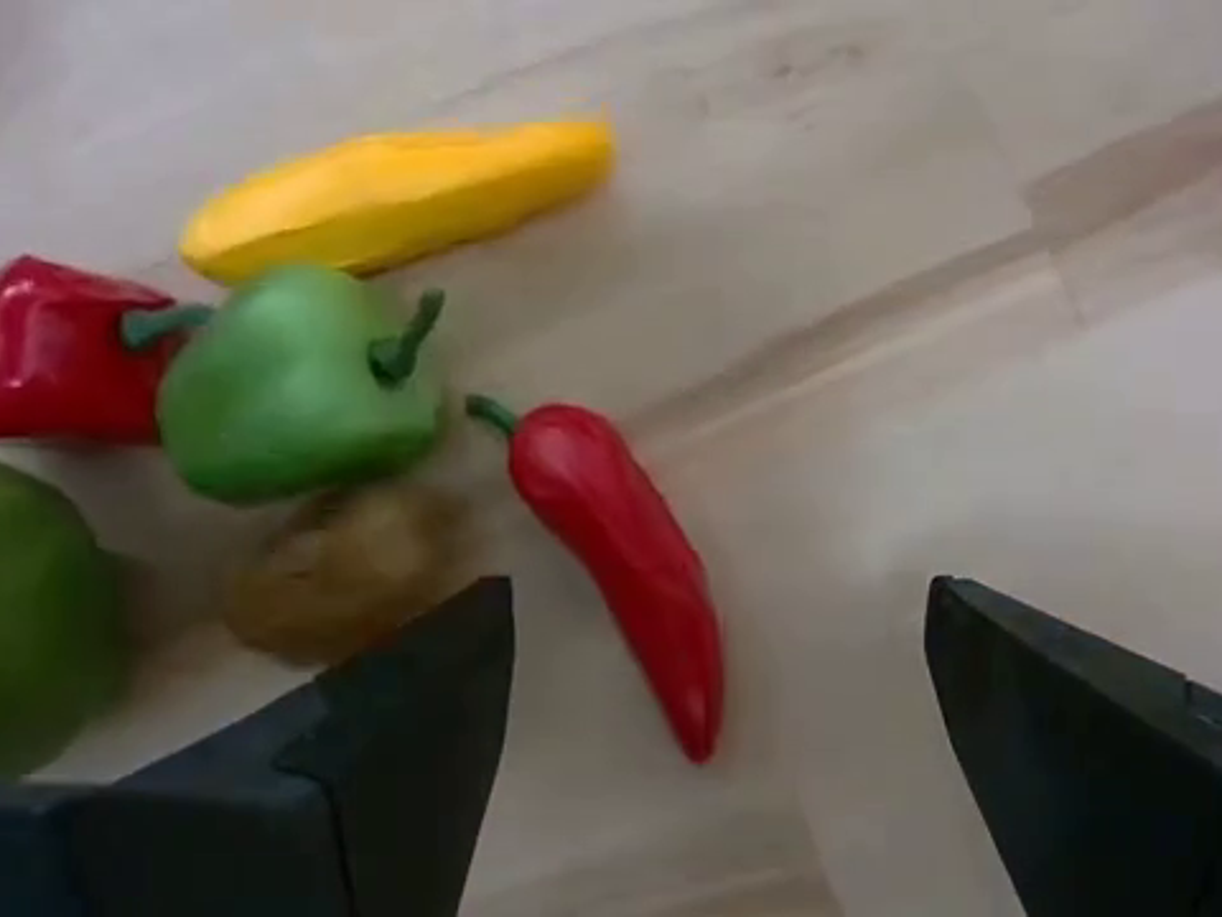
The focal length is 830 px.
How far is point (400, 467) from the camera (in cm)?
11.3
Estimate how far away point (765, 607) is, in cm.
11.9
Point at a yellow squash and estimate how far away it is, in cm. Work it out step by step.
Pixel: (355, 207)
Opposite edges: (191, 221), (601, 178)
Size in the image = sqrt((601 - 191)^2 + (221 - 178)^2) = 412 px
True size ≈ 5.8 cm
Depth = focal length * true size / size in the image = 830 * 5.8 / 412 = 11.7 cm
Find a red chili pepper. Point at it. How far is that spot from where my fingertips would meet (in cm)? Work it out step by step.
Where the fingertips would meet: pixel (725, 610), depth ≈ 11.0 cm
Red chili pepper: pixel (586, 492), depth ≈ 11.0 cm
Ahead = object depth - fingertip depth = 11.0 - 11.0 = 0.0 cm
Right of the fingertips ≈ -1.8 cm
Down from the fingertips ≈ -1.6 cm
Distance = sqrt(ahead^2 + right^2 + down^2) = sqrt(0.0^2 + (-1.8)^2 + (-1.6)^2) = 2.4 cm
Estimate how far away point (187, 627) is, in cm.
12.6
